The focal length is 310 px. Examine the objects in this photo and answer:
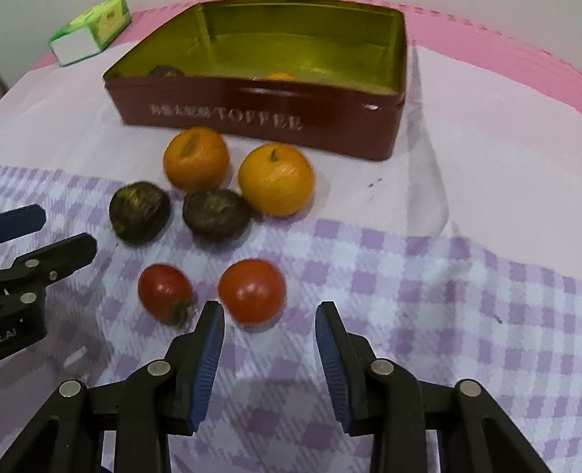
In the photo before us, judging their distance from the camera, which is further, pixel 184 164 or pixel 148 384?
pixel 184 164

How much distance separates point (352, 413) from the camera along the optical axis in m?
0.066

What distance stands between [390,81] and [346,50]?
71 mm

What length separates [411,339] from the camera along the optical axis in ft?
0.448

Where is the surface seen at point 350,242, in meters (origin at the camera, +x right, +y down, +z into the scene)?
(0.033, 0.003, 0.166)

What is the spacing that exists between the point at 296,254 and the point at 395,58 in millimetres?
232

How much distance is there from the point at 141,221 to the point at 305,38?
0.881 ft

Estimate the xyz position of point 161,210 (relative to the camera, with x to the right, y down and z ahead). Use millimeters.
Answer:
(-75, -15, 166)

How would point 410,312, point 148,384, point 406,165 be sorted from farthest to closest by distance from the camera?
point 406,165, point 410,312, point 148,384

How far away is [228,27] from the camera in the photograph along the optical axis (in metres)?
0.295

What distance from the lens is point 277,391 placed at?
5.16 inches

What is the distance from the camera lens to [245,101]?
0.181 meters

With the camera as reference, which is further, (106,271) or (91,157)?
(91,157)

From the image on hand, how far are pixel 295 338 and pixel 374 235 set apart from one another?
7.1cm

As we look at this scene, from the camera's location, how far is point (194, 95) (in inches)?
7.38

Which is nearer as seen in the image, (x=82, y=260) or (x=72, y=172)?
(x=82, y=260)

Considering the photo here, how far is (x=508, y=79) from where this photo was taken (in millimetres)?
252

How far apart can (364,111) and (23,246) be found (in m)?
0.272

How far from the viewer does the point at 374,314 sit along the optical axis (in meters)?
0.146

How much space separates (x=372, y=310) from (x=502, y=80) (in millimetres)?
307

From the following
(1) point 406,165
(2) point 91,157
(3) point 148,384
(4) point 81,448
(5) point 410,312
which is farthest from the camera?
(2) point 91,157

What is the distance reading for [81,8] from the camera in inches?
16.18

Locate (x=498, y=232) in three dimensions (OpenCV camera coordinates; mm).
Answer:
(133, -2, 163)
